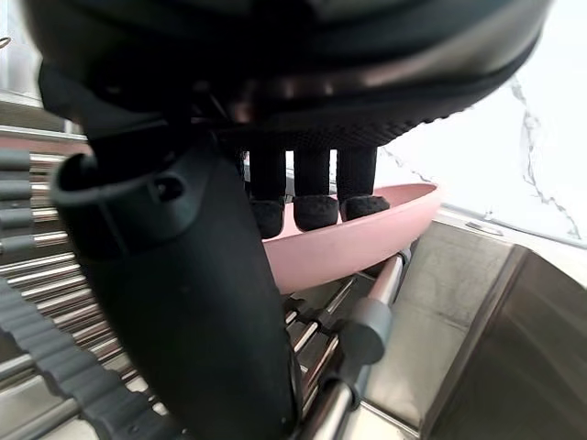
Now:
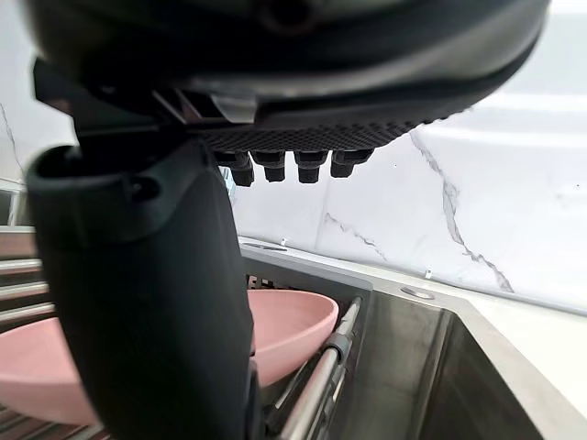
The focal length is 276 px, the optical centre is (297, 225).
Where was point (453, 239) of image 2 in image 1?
[524, 179]
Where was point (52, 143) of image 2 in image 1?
hidden
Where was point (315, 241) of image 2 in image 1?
hidden
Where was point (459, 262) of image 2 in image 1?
[525, 205]
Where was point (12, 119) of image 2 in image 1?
hidden
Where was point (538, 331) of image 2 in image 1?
out of view
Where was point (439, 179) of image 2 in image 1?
[521, 109]
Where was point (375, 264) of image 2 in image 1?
hidden
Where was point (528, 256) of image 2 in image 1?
out of view
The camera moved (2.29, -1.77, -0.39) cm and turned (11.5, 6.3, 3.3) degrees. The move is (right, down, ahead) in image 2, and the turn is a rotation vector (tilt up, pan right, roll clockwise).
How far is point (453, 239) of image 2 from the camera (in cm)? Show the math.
Match in image 1: (524, 179)
Lens distortion: small
Without the rotation = (524, 179) rotated by (-11.5, -6.3, -3.3) degrees = (473, 225)
Disparity in x = 473 - 453 = 20 px
Pixels from centre = 473 - 297 = 176 px
Depth = (focal length * move right - pixels from centre * move ahead) / disparity = (276 * 2.29 - 176 * (-0.39)) / 20 = (632.04 - (-68.64)) / 20 = 700.68 / 20 = 35.0 cm
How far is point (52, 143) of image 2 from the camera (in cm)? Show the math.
Match in image 1: hidden, so can't triangulate
Estimated depth ~ 60.3 cm
